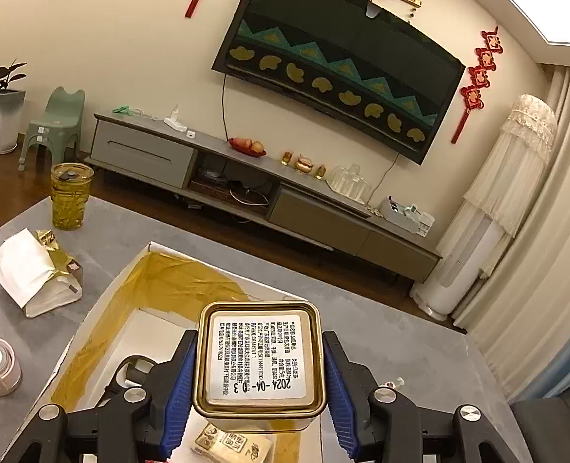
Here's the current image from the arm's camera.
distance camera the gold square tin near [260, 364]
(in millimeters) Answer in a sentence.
Along the camera's viewing axis, the gold square tin near [260, 364] is 95 millimetres out.
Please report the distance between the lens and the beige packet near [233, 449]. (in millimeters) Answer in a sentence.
The beige packet near [233, 449] is at a depth of 246 millimetres.
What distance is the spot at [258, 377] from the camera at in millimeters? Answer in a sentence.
From the lens, the spot at [258, 377] is about 92 millimetres away.
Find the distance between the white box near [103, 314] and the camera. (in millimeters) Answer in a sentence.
The range from the camera to the white box near [103, 314] is 253 millimetres.
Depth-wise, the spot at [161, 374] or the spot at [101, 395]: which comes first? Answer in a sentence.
In the comparison between the spot at [161, 374] and the spot at [101, 395], the closer to the camera is the spot at [161, 374].
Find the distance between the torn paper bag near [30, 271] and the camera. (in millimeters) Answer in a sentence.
The torn paper bag near [30, 271] is at a depth of 280 millimetres.
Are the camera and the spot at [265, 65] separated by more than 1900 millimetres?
no
